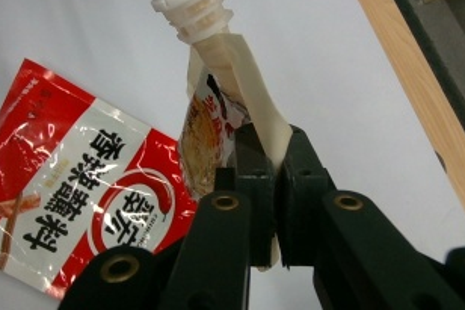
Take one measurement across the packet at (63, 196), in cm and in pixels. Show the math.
Actual size: about 15.2 cm
Endpoints: (18, 277), (112, 108)
Size in pixels = sqrt((112 - 18)^2 + (277 - 108)^2) = 193 px
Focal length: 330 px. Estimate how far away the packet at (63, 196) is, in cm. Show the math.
Distance from the camera = focal length * actual size / size in pixels = 330 * 15.2 / 193 = 26.0 cm
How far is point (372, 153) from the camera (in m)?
0.378
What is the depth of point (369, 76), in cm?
41.0
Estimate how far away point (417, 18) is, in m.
1.370
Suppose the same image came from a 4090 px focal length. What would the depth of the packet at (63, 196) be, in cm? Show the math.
Distance from the camera = focal length * actual size / size in pixels = 4090 * 15.2 / 193 = 322.1 cm
